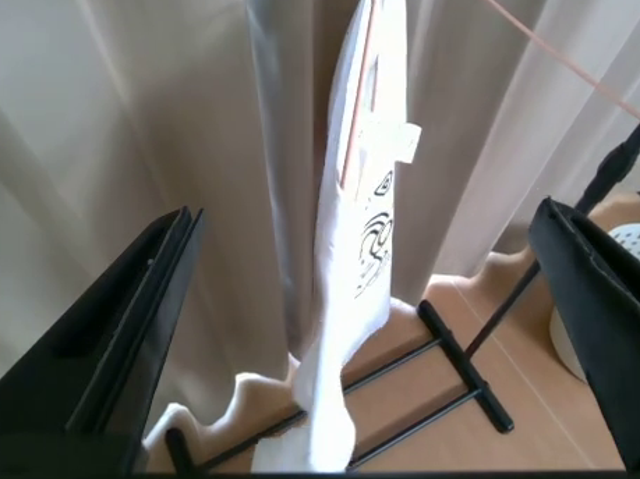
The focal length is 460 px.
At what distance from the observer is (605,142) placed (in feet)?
3.562

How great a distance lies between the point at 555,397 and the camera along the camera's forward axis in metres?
1.194

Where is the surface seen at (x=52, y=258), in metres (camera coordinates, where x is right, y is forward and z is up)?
(-0.319, 0.549, -0.022)

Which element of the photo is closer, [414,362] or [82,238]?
[82,238]

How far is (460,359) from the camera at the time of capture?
4.045ft

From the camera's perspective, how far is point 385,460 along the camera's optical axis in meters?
1.118

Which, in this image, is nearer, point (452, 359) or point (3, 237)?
point (3, 237)

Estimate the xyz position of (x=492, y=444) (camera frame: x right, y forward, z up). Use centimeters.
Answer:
(43.4, 113.0, -51.7)

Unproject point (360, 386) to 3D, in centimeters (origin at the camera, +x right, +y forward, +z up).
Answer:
(10.8, 122.6, -39.5)

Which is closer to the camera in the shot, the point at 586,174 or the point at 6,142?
the point at 6,142

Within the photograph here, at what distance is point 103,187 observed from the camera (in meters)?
0.500

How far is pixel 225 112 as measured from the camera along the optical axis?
0.482 meters

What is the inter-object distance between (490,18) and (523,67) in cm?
18.8

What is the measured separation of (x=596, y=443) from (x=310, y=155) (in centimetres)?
109.9

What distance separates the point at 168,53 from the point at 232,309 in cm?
51.6

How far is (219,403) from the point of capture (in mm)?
1146

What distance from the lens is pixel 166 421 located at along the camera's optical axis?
1.168 meters

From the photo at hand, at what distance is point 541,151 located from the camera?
0.934 meters

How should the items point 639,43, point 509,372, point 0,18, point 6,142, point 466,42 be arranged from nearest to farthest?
point 0,18 < point 6,142 < point 466,42 < point 639,43 < point 509,372

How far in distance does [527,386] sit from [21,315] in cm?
117.0

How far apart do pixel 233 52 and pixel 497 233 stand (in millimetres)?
951

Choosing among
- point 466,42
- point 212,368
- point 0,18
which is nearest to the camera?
point 0,18

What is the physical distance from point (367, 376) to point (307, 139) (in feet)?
2.872
